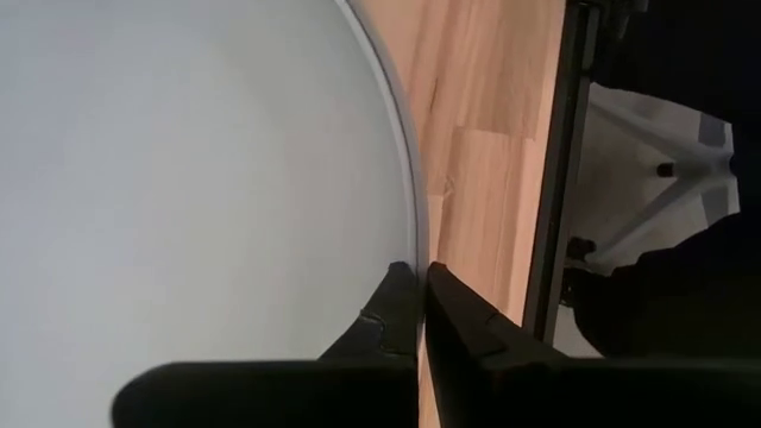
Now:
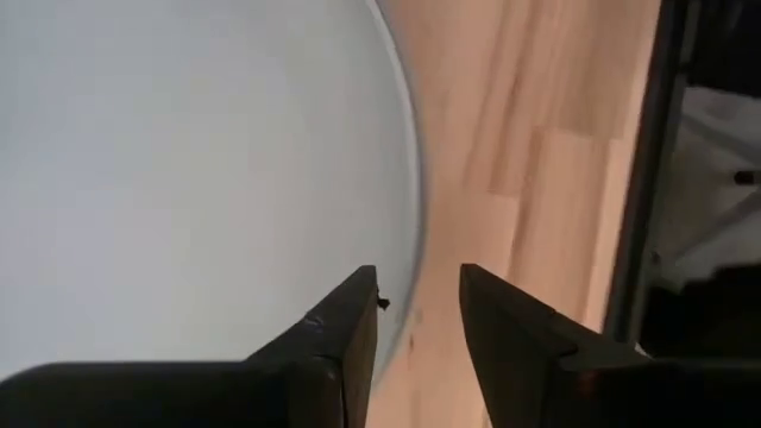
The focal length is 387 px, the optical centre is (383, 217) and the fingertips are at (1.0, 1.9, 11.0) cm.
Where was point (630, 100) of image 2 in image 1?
[541, 102]
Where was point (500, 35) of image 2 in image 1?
[420, 35]
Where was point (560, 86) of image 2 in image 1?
[477, 87]
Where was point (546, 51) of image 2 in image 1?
[464, 53]
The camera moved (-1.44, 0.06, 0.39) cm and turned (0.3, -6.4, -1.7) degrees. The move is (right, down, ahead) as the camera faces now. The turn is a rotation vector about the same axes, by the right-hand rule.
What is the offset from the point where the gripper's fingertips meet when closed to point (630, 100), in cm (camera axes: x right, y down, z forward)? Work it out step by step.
Match in image 1: (541, 102)
Lens distortion: small
Without the rotation = (541, 102) rotated by (-0.3, 6.4, 1.7) degrees = (597, 104)
Shift in x = 597 − 630 = -33 px
Pixels from centre = 597 − 383 = 214 px
Depth = (focal length × move right − pixels from centre × move ahead) / shift = (387 × (-1.44) − 214 × 0.39) / (-33) = (-557.28 − 83.46) / (-33) = -640.74 / (-33) = 19.4 cm
Right of the camera ≈ 12.6 cm
Down from the camera ≈ -6.0 cm
Offset = (right, down, depth) − fingertips = (12.6, -6.0, 19.4) − (1.0, 1.9, 11.0) = (11.6, -7.9, 8.4) cm
Is that point where the fingertips would close? no
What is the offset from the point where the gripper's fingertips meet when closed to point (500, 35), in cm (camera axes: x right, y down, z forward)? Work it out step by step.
Match in image 1: (420, 35)
Lens distortion: small
Without the rotation = (420, 35) rotated by (-0.3, 6.4, 1.7) degrees = (470, 36)
Shift in x = 470 − 500 = -30 px
Pixels from centre = 470 − 383 = 87 px
Depth = (focal length × move right − pixels from centre × move ahead) / shift = (387 × (-1.44) − 87 × 0.39) / (-30) = (-557.28 − 33.93) / (-30) = -591.21 / (-30) = 19.7 cm
Right of the camera = (x − centre x) × depth / focal length = (500 − 383) × 19.7 / 387 = 6.0 cm
Down from the camera = (y − centre y) × depth / focal length = (35 − 217) × 19.7 / 387 = -9.3 cm
Offset = (right, down, depth) − fingertips = (6.0, -9.3, 19.7) − (1.0, 1.9, 11.0) = (5.0, -11.2, 8.7) cm
Is that point where the fingertips would close? no
